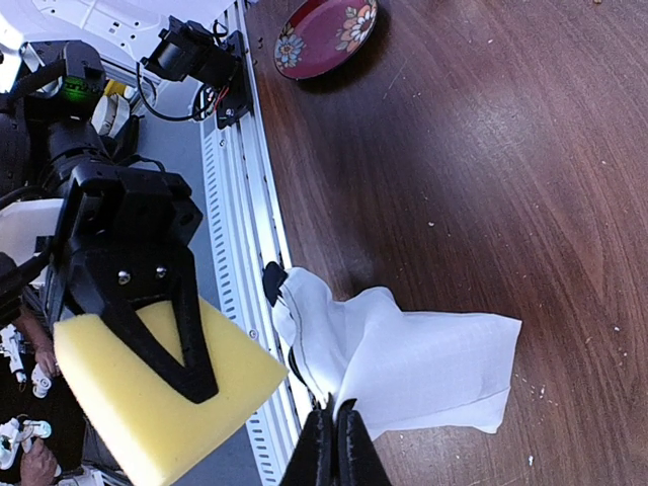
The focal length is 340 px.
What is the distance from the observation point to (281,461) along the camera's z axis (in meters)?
0.34

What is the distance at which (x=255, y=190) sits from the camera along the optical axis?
422 mm

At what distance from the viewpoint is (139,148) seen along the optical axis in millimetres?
667

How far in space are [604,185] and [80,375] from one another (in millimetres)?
342

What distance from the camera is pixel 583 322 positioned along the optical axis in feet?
0.68

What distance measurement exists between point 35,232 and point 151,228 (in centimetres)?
5.7

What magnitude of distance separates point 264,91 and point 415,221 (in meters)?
0.29

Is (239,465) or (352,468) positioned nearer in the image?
(352,468)

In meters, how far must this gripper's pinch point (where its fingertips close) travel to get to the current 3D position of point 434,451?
0.23

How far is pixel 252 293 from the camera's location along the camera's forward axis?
39.6 centimetres

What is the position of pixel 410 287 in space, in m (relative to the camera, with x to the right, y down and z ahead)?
(0.071, 0.041, 0.294)

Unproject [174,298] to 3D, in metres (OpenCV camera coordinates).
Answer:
(-0.074, 0.028, 0.153)

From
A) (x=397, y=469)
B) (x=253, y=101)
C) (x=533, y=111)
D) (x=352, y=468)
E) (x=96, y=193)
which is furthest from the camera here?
(x=253, y=101)

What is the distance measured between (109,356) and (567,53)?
0.39 meters

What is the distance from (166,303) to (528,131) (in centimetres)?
29.5

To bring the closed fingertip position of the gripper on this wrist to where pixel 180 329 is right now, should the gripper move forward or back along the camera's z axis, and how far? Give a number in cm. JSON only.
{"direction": "forward", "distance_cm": 5.0}

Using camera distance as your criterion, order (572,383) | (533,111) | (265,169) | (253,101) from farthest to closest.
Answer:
1. (253,101)
2. (265,169)
3. (533,111)
4. (572,383)

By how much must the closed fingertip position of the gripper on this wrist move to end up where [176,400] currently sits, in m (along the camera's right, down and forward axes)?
(-0.058, 0.005, 0.017)

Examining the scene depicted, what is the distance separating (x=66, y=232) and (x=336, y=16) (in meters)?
0.41

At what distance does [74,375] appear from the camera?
0.10m

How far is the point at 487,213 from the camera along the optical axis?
26.5cm

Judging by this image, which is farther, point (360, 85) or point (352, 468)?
point (360, 85)

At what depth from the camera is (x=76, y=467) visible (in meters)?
0.63

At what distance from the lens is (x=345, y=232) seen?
13.36 inches

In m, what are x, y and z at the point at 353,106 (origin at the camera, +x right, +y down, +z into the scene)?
(0.027, -0.146, 0.356)

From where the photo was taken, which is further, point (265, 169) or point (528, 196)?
point (265, 169)

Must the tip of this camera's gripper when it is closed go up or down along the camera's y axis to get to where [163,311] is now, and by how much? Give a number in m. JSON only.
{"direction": "up", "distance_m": 0.022}
